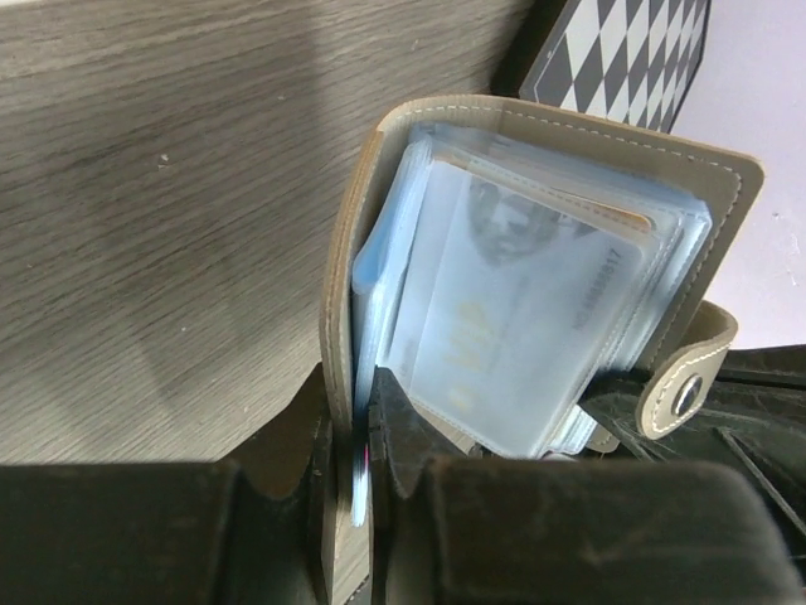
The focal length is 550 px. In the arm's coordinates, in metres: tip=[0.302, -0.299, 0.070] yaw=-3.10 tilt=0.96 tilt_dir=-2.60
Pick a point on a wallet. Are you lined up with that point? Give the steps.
Wallet: pixel (705, 170)
Spot straight below the gripper: (220, 312)
Gap right in the picture ≈ 0.040 m
Gap up in the picture ≈ 0.057 m
Picture right, in the arm's axes = (cos(yaw), sin(yaw)) = (cos(-3.10), sin(-3.10)) = (-0.999, -0.042)
Picture up, in the arm's axes = (-sin(yaw), cos(yaw)) = (0.042, -0.999)
Move = gap right × picture right + gap up × picture up = 0.040 × (-0.999, -0.042) + 0.057 × (0.042, -0.999) = (-0.038, -0.059) m
Goal = tip + move = (0.302, -0.299) + (-0.038, -0.059) = (0.264, -0.358) m
Length of the move = √((-0.038)² + (-0.059)²) = 0.070 m
Lined up (within 0.02 m)? 0.070 ≥ 0.02, so no
